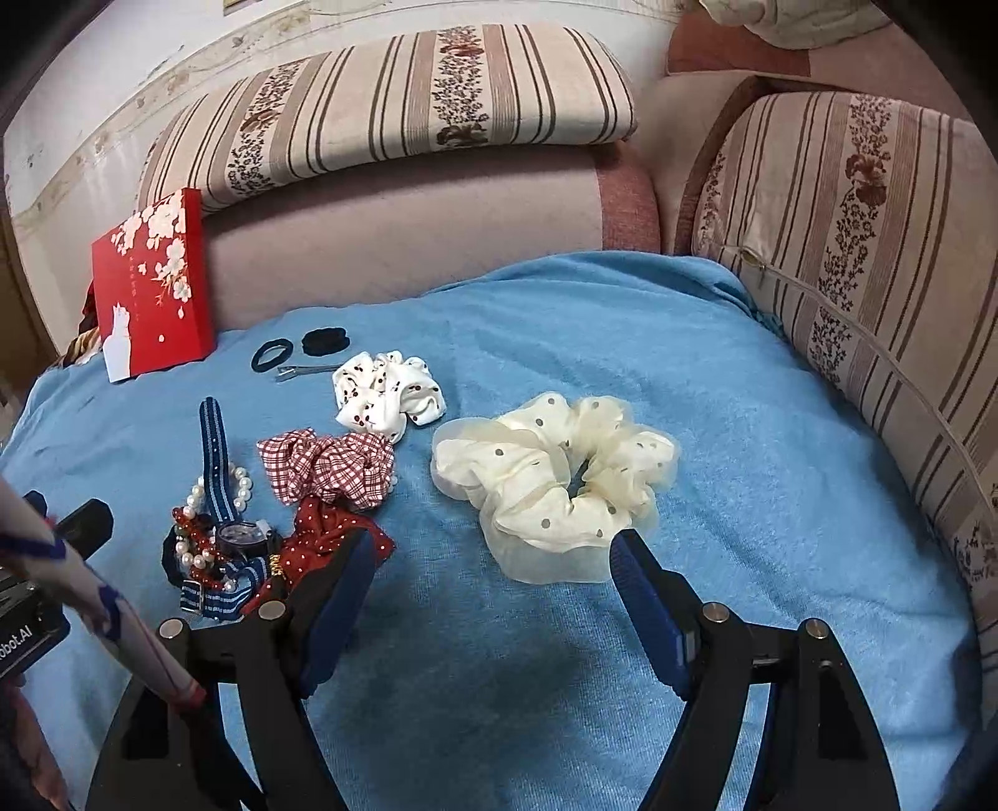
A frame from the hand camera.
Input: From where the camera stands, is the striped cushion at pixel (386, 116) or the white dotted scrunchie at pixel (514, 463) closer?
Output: The white dotted scrunchie
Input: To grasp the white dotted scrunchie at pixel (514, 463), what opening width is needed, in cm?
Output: About 11 cm
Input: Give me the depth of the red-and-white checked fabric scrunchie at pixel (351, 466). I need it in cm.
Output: About 18 cm
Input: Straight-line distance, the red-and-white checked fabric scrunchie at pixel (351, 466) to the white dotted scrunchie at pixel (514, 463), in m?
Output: About 0.08 m
